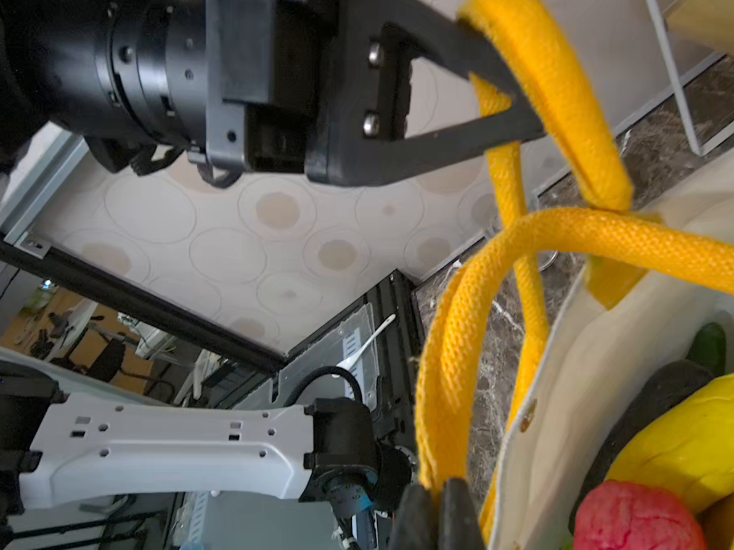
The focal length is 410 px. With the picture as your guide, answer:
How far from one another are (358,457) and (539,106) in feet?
1.11

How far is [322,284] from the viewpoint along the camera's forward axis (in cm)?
70.6

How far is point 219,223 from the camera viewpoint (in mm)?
619

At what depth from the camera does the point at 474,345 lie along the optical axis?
0.307 feet

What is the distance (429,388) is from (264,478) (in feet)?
1.10

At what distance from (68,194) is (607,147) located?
2.091 feet

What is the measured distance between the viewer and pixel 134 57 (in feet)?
0.54

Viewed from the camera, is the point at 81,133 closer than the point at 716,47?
Yes

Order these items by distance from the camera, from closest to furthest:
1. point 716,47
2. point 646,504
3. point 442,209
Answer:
point 646,504 < point 716,47 < point 442,209

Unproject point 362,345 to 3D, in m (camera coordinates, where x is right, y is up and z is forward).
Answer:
(-0.001, -0.102, 0.658)

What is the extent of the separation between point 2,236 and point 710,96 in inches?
34.01

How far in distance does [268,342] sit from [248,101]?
0.69m

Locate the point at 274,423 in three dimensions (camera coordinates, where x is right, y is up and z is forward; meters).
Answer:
(-0.079, -0.125, 0.394)

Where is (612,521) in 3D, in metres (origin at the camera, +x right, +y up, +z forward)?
(0.125, -0.118, 0.194)

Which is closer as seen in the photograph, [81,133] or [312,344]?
[81,133]

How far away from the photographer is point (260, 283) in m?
0.69

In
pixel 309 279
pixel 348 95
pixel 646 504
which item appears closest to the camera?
pixel 348 95

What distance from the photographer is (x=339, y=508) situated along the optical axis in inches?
15.76

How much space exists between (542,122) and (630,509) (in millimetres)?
187

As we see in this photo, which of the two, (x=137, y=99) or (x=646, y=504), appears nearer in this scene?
(x=137, y=99)

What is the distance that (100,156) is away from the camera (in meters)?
0.20

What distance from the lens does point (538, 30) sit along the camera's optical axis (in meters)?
0.12

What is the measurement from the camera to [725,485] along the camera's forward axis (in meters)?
0.19
